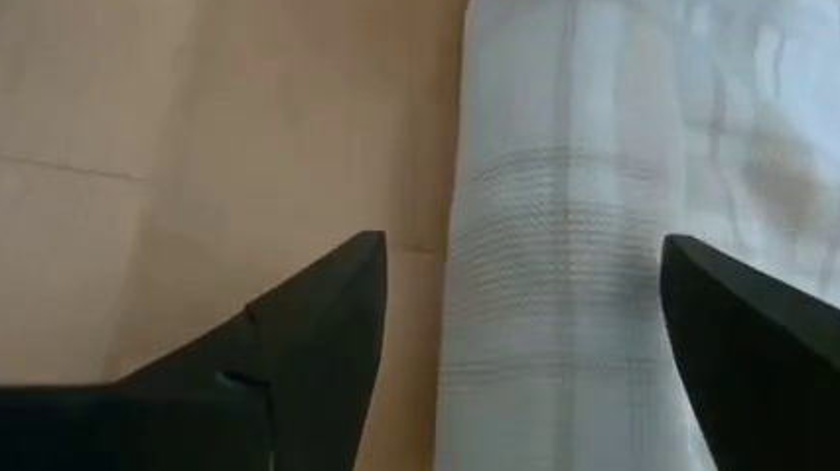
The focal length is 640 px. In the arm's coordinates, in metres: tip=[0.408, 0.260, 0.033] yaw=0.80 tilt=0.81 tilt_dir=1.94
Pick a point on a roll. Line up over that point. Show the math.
Roll: pixel (523, 263)
Where the gripper would land: (473, 276)
Offset right in the picture ≈ 0.006 m
Offset up in the picture ≈ 0.002 m
Picture right, in the arm's axes = (cos(yaw), sin(yaw)) = (cos(0.80), sin(0.80)) = (0.697, 0.717)
Picture up, in the arm's axes = (-sin(yaw), cos(yaw)) = (-0.717, 0.697)
Move = offset right * picture right + offset up * picture up = 0.006 * (0.697, 0.717) + 0.002 * (-0.717, 0.697) = (0.003, 0.006) m
New position = tip + move = (0.408, 0.260) + (0.003, 0.006) = (0.411, 0.266) m
Distance to move = sqrt(0.003^2 + 0.006^2) = 0.007 m
Lined up to begin with (within 0.02 m)? 0.007 < 0.02, so yes
